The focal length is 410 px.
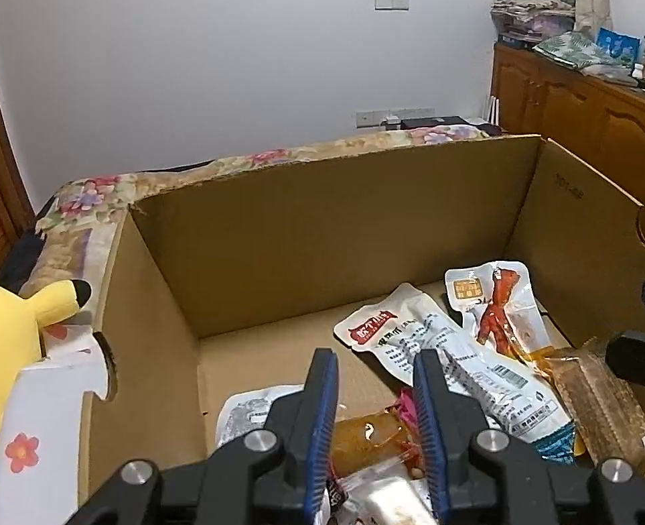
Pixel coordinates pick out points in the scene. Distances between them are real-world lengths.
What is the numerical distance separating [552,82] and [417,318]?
1619 millimetres

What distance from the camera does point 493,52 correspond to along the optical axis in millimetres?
1732

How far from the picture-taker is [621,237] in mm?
215

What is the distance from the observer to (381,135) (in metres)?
1.264

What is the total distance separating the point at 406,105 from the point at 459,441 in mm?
1983

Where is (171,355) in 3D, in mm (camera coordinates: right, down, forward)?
(-92, 55, 231)

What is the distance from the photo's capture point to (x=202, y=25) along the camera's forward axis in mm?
1436

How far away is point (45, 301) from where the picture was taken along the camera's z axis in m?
0.527

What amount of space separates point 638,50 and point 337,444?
6.041 ft

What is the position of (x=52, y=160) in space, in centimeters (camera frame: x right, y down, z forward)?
(-128.3, -45.9, 158.9)

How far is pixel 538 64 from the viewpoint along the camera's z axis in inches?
57.06

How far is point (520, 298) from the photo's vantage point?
0.934ft

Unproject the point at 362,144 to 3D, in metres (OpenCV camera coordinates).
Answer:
(0.115, -0.351, 1.190)

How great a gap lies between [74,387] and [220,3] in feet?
5.297

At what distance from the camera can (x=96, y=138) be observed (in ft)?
5.247

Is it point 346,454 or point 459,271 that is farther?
point 459,271

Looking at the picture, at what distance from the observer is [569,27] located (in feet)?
4.559

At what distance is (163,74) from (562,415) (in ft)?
5.845

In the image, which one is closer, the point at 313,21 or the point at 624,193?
the point at 624,193

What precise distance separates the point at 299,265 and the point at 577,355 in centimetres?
19.6

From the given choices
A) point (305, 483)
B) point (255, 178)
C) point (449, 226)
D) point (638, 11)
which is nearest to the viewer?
point (305, 483)

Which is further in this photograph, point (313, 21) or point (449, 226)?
point (313, 21)

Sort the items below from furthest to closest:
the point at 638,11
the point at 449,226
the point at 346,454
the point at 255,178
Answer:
the point at 638,11 → the point at 449,226 → the point at 255,178 → the point at 346,454
